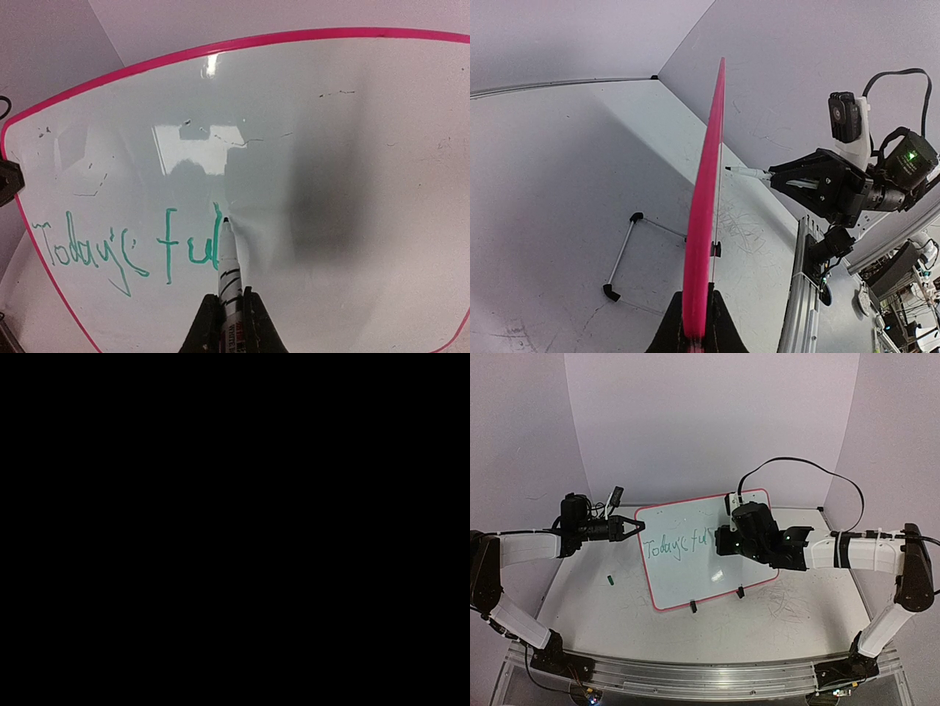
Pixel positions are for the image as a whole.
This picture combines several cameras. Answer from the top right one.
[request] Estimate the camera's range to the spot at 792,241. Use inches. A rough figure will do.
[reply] 27 in
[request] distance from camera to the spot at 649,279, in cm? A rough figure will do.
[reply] 34 cm
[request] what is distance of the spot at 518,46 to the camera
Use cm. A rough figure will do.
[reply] 36 cm
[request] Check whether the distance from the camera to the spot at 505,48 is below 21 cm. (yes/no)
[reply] no
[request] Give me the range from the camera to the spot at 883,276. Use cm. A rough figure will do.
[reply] 100 cm
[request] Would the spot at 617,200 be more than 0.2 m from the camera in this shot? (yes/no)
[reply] yes
